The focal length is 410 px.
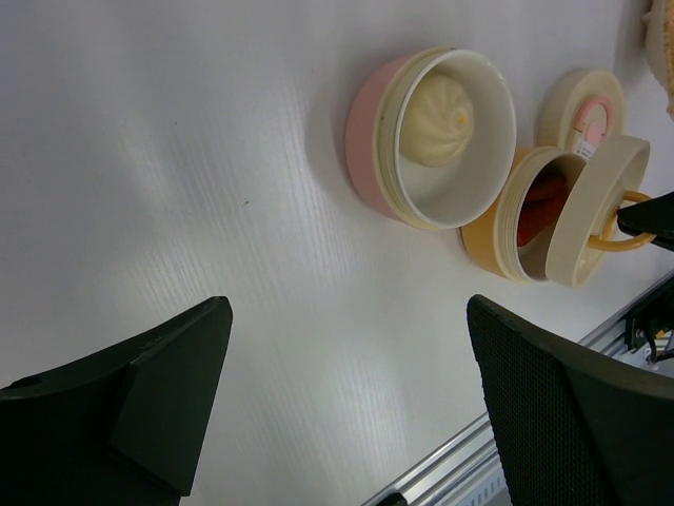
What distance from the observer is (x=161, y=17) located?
0.677ft

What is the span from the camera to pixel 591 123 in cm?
39.1

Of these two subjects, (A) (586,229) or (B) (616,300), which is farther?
(B) (616,300)

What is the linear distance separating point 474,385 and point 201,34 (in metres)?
0.388

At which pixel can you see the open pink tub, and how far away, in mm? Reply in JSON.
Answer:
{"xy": [370, 137], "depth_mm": 243}

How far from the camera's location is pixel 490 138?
291mm

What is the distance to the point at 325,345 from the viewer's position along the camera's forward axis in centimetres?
31.0

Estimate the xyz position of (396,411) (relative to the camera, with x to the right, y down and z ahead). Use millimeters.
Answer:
(49, 142, 369)

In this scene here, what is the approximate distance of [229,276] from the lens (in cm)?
25.8

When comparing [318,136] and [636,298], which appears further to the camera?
[636,298]

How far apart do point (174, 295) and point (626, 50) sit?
49.3 centimetres

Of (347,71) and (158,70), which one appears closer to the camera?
(158,70)

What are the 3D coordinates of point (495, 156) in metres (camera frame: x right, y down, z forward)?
(0.109, -0.069, 0.291)

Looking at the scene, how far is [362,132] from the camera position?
250 millimetres

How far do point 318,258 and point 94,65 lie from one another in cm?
16.7

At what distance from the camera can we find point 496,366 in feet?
0.390

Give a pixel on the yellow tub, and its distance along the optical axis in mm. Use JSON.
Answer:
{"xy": [489, 248], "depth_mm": 330}

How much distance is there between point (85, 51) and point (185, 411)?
0.592ft

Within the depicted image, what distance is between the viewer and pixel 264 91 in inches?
9.51
